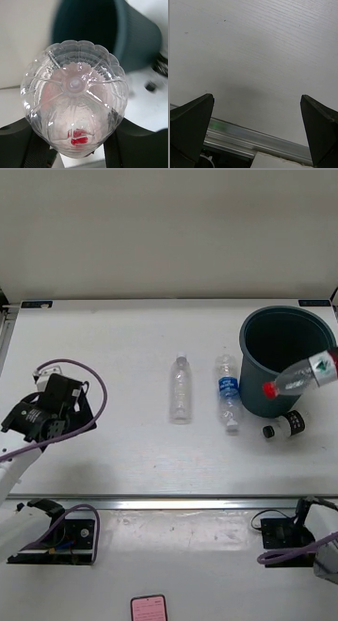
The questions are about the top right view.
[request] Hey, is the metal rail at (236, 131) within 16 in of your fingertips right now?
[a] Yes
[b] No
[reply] [a]
